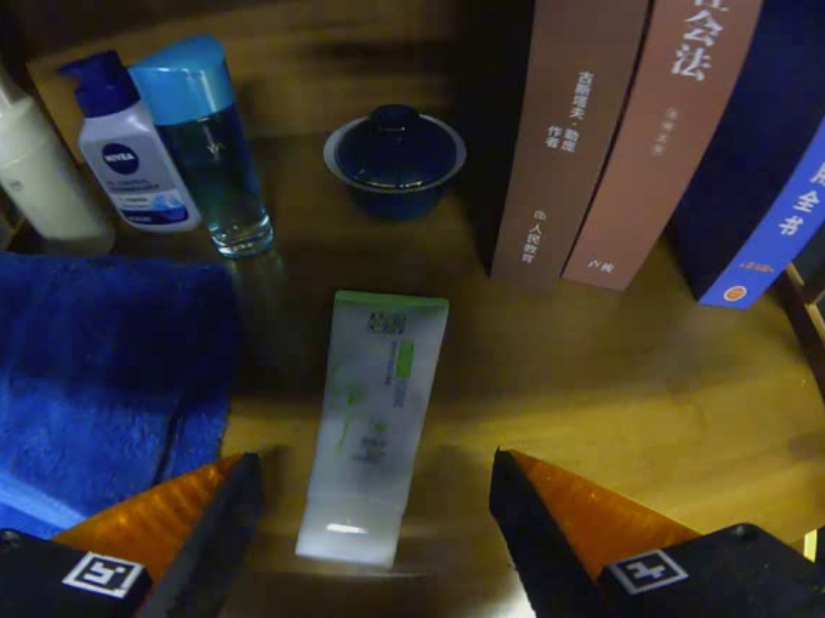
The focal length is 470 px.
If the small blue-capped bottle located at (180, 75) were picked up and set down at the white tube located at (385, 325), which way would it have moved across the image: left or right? right
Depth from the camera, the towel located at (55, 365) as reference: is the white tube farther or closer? farther
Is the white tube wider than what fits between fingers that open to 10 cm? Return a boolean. False
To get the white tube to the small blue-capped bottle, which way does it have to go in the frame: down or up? up
